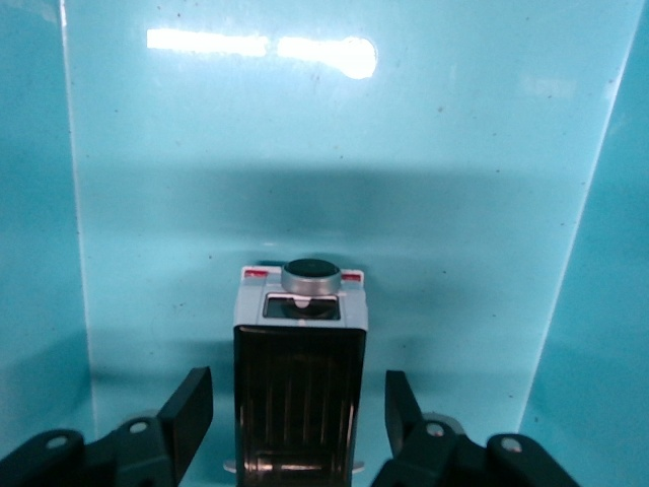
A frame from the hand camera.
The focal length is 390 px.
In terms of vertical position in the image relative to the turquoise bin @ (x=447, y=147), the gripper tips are further down.
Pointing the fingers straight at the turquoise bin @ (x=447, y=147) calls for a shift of 6.1 cm right and 10.0 cm up.
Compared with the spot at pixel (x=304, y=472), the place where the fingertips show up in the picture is higher.
